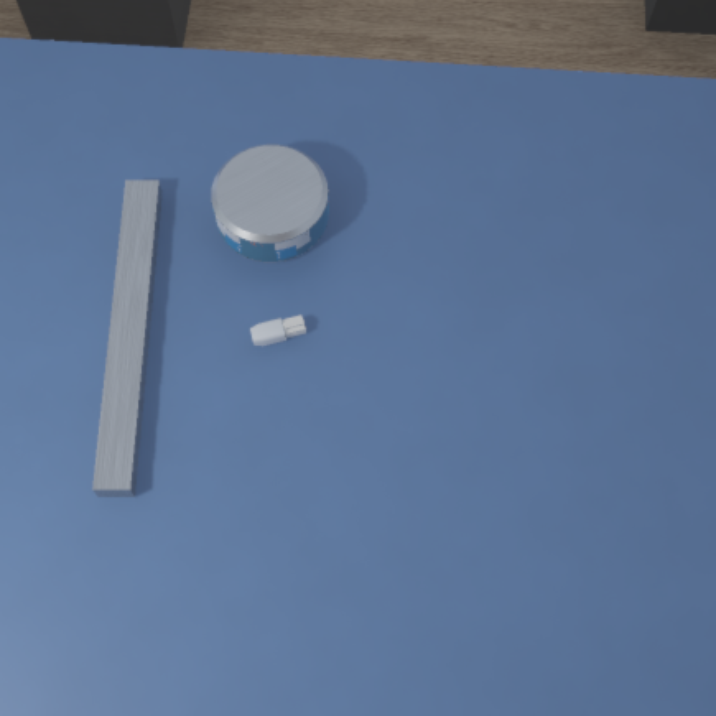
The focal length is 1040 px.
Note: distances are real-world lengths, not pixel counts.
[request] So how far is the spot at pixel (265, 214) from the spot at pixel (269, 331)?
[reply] 8.5cm
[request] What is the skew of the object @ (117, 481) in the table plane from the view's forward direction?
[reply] 0°
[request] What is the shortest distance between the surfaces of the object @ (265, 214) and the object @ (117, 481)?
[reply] 4.2cm
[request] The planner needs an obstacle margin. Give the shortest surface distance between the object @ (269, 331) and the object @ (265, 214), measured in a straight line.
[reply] 4.9cm
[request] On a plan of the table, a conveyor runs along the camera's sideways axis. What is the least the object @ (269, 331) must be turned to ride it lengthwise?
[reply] 16°
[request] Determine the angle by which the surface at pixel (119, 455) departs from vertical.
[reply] 90°
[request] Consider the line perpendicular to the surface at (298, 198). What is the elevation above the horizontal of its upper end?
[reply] 90°
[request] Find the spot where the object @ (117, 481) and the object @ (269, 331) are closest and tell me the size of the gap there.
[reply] 7.3cm
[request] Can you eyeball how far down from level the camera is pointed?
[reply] 65°
